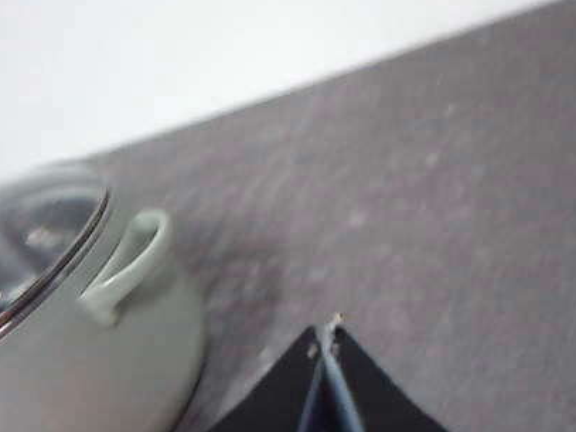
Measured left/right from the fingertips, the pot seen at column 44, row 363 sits 137 millimeters left.
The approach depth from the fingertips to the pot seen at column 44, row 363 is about 154 millimeters.
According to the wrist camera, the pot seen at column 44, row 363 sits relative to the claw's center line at 108 millimeters down.
